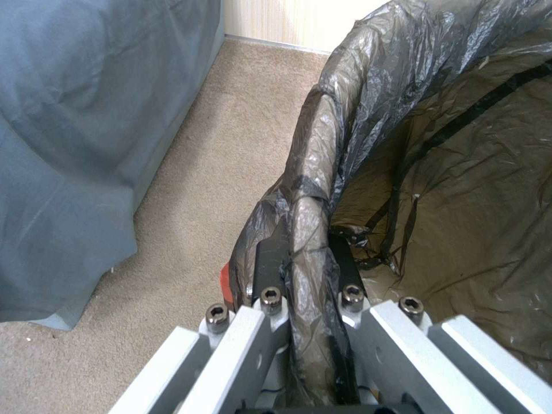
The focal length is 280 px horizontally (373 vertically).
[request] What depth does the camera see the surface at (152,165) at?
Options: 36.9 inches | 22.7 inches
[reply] 22.7 inches
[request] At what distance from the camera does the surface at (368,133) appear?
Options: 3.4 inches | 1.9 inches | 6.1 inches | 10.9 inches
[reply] 6.1 inches
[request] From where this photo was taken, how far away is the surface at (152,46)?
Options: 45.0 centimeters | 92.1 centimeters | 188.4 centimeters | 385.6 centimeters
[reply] 45.0 centimeters
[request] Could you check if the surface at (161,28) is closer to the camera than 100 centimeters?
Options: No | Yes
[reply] Yes
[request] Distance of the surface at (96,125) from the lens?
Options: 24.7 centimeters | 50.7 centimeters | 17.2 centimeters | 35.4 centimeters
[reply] 35.4 centimeters
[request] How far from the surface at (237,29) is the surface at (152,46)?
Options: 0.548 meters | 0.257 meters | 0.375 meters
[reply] 0.548 meters
